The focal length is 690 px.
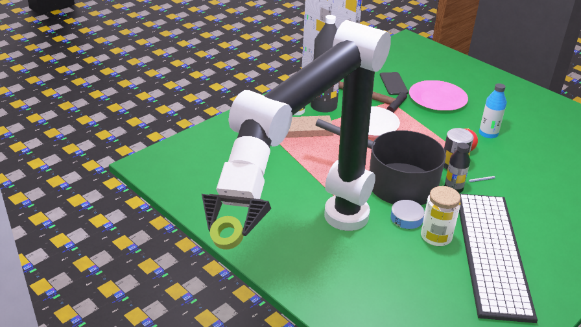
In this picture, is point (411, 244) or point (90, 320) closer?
point (411, 244)

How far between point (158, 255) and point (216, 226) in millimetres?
1501

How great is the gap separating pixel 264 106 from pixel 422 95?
1.092m

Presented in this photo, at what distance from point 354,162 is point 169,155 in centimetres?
61.1

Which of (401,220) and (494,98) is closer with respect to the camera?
(401,220)

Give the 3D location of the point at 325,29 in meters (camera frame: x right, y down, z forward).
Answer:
(0.107, -0.404, 2.067)

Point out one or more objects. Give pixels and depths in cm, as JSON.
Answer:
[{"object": "can", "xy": [407, 214], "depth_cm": 176.4}, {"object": "bottle", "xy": [493, 112], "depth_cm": 207.0}, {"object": "phone", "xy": [393, 83], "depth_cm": 236.1}]

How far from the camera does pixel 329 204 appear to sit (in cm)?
178.6

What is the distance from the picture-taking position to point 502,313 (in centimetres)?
153.3

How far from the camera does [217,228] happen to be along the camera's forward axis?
124.5 centimetres

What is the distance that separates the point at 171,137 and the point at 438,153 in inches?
30.94

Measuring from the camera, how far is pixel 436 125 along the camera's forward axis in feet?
7.124

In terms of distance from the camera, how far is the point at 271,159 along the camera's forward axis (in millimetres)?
1994

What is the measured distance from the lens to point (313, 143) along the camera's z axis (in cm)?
206.2

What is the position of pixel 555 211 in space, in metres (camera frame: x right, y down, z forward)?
(0.715, 0.130, 1.849)

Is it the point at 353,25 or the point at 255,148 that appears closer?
the point at 255,148

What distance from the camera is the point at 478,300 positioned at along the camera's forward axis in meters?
1.562

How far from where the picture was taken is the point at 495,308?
1.541 metres
